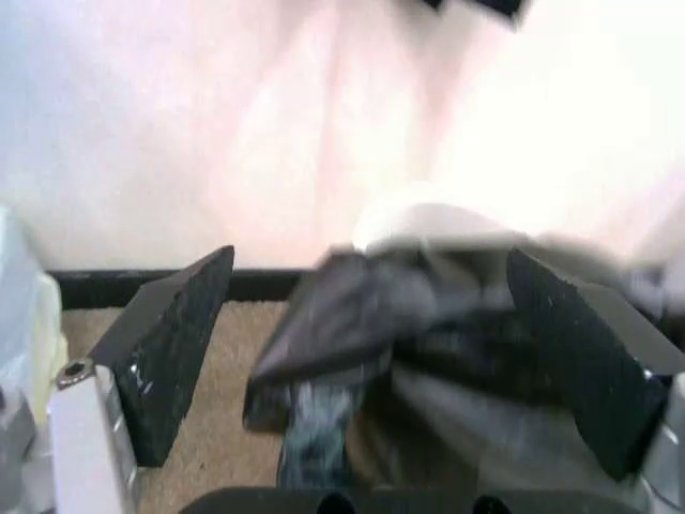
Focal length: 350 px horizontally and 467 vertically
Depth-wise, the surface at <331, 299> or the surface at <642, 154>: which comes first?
the surface at <331, 299>
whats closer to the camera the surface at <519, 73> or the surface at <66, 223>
the surface at <66, 223>
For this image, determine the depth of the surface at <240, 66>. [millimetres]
around 415 millimetres
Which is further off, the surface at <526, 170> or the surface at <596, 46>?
the surface at <526, 170>
